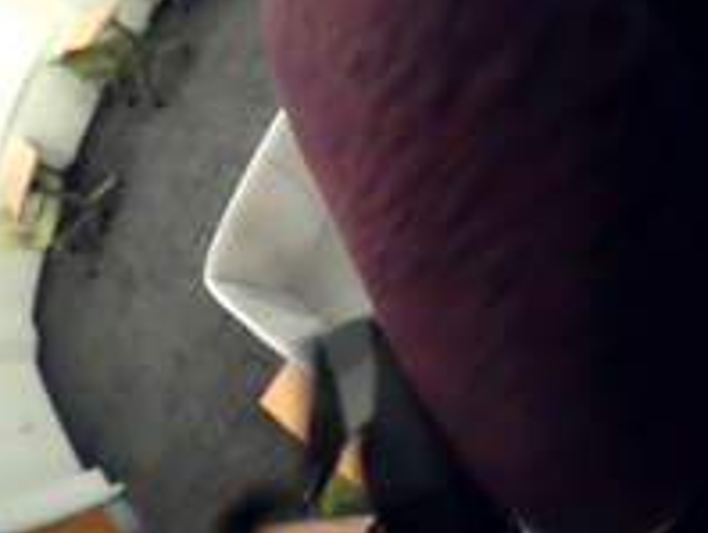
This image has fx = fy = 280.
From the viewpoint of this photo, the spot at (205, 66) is 148 centimeters away.
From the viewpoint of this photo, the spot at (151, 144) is 146 centimeters away.
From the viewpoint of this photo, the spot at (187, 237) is 132 centimeters away.
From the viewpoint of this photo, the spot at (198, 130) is 141 centimeters away.
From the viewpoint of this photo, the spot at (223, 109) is 140 centimeters away.
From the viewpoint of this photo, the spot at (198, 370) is 121 centimeters away.
